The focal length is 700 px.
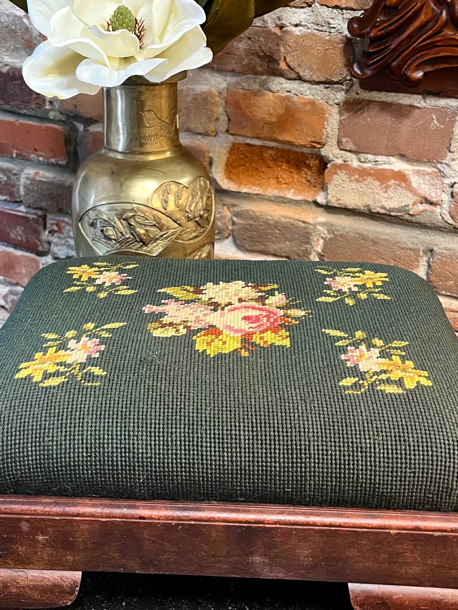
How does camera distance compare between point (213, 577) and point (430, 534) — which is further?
point (213, 577)

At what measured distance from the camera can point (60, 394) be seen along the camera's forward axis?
19.5 inches

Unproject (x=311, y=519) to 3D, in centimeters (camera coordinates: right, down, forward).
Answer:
(5, 14, 46)

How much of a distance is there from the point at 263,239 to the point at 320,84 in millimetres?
230

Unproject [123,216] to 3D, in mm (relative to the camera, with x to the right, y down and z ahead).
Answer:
(-114, -96, 748)

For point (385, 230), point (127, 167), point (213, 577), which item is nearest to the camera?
point (213, 577)

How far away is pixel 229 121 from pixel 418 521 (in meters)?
0.65

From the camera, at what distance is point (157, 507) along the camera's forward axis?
0.47 meters

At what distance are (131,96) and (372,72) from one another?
300mm

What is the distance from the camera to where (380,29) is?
794 mm

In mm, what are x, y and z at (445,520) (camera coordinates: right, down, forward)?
(140, 140, 460)

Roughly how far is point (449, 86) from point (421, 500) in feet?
1.79

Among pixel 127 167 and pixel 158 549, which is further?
pixel 127 167

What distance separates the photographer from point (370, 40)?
82cm

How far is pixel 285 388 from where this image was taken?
50cm

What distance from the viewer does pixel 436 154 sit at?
87cm

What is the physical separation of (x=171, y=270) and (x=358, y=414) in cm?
28

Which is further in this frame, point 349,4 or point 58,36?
point 349,4

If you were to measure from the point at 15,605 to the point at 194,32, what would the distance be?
514 mm

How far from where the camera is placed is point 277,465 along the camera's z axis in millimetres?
461

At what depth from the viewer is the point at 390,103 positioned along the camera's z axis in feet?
2.83

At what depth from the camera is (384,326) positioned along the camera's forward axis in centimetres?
59

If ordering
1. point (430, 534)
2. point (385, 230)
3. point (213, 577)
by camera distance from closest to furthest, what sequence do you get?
point (430, 534), point (213, 577), point (385, 230)
